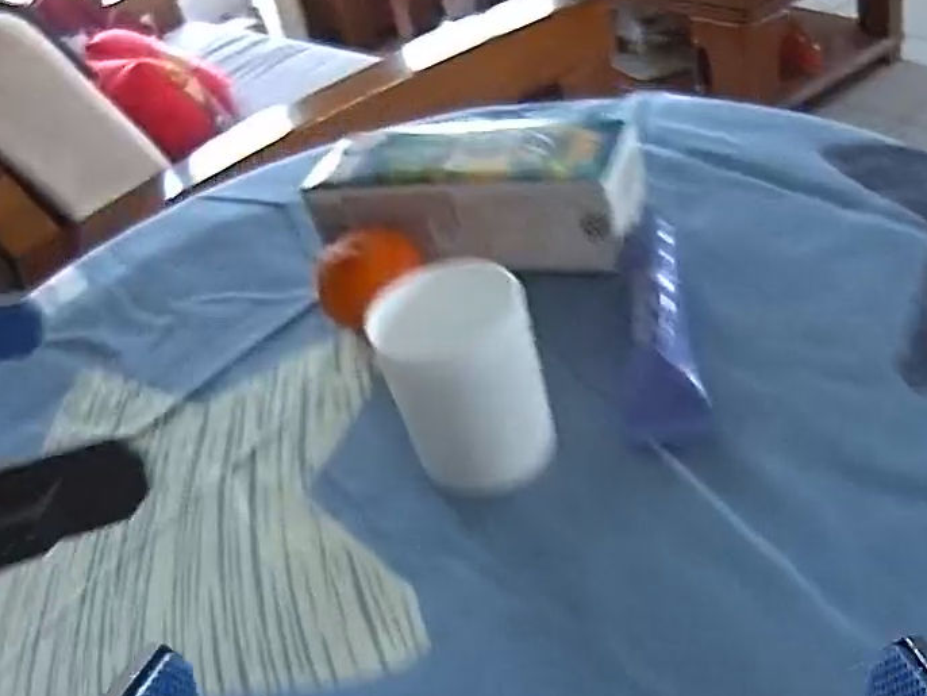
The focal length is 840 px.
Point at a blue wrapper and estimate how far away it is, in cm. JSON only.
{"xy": [661, 338], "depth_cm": 24.7}
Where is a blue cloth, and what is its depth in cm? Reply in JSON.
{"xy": [722, 676], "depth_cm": 18.1}
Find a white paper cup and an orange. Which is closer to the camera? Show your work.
White paper cup: pixel (465, 375), depth ≈ 20.6 cm
Orange: pixel (366, 266), depth ≈ 28.6 cm
Depths: 20.6 < 28.6
Answer: white paper cup
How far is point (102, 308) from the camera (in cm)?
35.4
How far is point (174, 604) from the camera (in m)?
0.229
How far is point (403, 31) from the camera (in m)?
2.578
